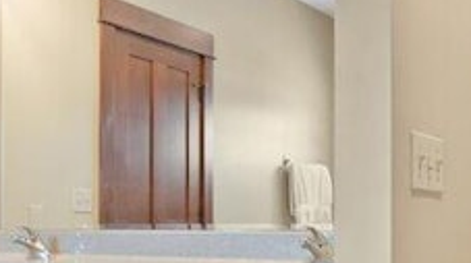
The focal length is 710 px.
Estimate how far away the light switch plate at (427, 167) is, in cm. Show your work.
Edge pixels: (427, 133), (427, 194)
Physical span ~ 11.3 cm
Span in pixels = 194 - 133 = 61 px
Distance from the camera = focal length * physical span / span in pixels = 710 * 11.3 / 61 = 131.5 cm
